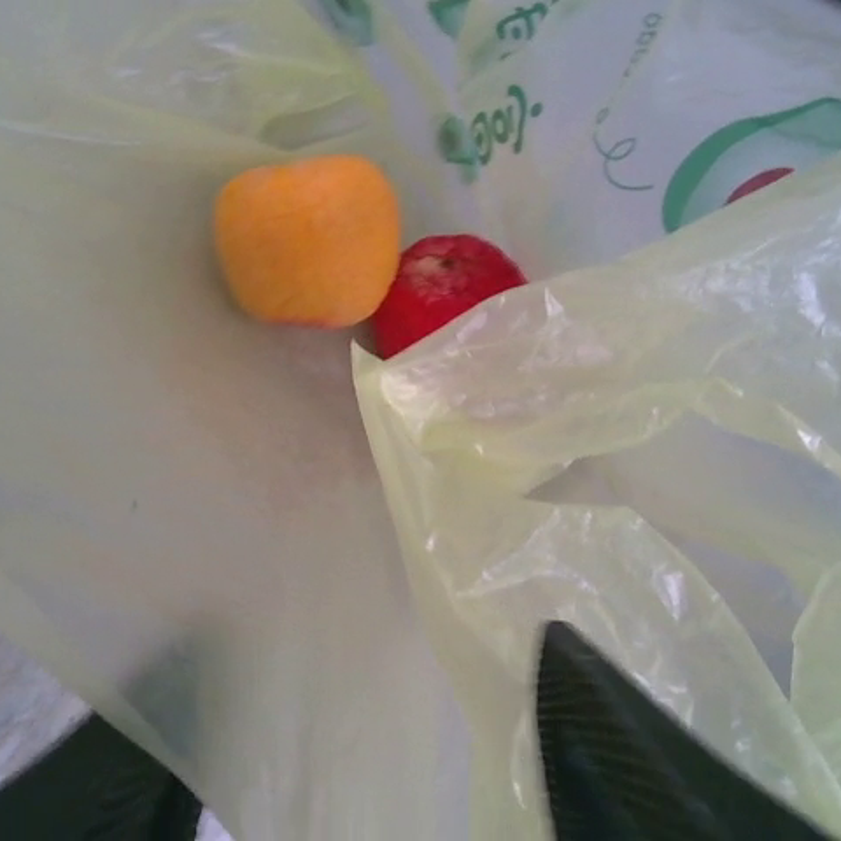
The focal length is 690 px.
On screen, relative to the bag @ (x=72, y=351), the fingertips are lower.
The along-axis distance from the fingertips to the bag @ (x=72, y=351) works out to 134 millimetres.
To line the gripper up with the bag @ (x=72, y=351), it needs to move 96 millimetres left.
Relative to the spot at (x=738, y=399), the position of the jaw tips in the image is lower.
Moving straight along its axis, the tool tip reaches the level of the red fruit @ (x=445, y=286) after 188 millimetres.
